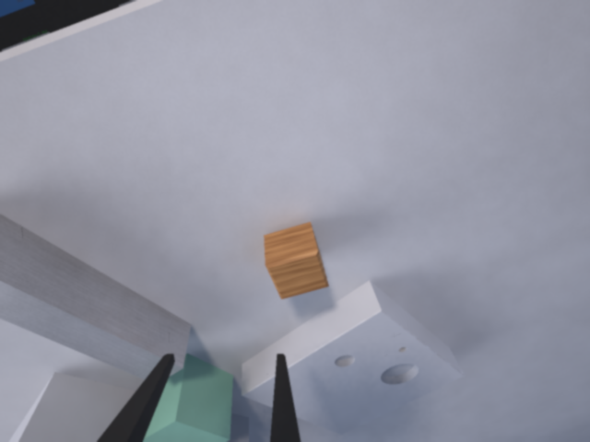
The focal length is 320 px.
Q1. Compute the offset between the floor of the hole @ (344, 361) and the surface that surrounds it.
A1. About 0.4 cm

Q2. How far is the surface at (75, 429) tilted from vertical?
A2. About 0°

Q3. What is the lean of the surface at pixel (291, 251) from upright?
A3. About 0°

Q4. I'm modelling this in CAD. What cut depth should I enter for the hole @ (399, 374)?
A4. About 0.5 cm

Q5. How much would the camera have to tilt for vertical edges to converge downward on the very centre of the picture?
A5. About 36°

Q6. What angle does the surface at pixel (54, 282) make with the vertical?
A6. About 0°

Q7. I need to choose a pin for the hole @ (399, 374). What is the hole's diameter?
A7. About 2.1 cm

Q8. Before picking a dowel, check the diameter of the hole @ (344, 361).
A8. About 1.0 cm

